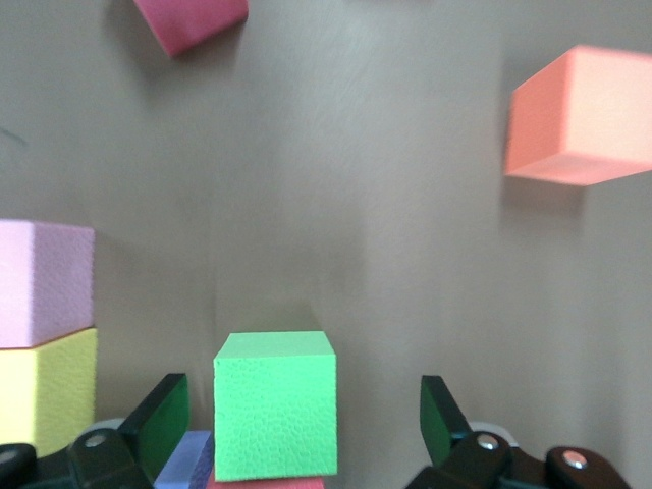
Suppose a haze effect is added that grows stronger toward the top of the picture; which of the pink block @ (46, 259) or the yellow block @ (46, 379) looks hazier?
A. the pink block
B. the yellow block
A

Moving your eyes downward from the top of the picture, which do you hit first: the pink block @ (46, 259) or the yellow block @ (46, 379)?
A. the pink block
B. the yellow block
A

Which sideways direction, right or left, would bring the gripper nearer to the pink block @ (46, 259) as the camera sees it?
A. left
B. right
A

